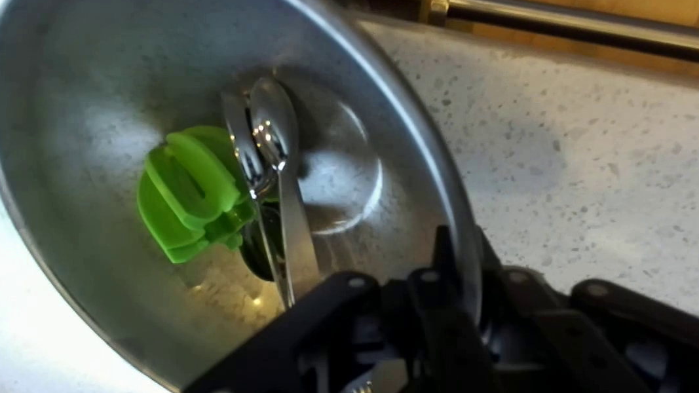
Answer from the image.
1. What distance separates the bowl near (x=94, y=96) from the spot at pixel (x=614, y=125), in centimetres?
Around 20.6 centimetres, point to point.
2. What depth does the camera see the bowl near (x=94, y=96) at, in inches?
Somewhere near 7.7 inches.
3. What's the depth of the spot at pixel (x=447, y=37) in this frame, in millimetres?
It's about 203 millimetres away.
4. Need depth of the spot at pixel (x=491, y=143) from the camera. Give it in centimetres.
That's 21.2 centimetres.
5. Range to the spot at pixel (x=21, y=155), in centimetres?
It's roughly 19.7 centimetres from the lens.
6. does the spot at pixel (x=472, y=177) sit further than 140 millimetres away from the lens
Yes
